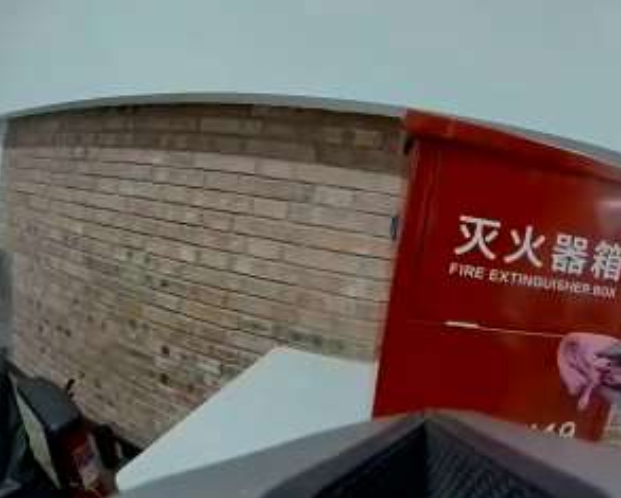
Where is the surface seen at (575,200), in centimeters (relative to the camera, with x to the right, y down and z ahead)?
(28.6, -5.8, 27.0)

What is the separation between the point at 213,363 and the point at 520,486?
1143mm

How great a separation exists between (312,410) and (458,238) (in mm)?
523

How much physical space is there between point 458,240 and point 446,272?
0.122 feet

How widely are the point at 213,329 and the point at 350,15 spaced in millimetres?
997

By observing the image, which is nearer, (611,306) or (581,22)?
(611,306)

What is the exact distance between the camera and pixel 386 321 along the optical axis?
0.335 metres

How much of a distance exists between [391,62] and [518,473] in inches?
32.52

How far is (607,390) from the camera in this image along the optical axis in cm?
22.3

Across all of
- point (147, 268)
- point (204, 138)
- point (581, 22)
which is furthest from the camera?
point (147, 268)

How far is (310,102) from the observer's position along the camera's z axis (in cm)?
80.4

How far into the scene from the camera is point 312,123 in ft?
2.981

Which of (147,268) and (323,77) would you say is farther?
(147,268)

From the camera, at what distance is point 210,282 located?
3.470 feet

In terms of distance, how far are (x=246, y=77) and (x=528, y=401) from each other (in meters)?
0.937

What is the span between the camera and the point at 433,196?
1.027 ft

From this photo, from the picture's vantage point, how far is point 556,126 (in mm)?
563

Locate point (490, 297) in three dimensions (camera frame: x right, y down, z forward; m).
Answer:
(0.191, 0.054, 0.305)

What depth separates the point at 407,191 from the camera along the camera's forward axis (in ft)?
1.060

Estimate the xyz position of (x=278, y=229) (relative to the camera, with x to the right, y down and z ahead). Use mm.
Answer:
(-92, -55, 961)

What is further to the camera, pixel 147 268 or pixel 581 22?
pixel 147 268

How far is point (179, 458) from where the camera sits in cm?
48.6

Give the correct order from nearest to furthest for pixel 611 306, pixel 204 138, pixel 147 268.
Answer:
pixel 611 306 < pixel 204 138 < pixel 147 268
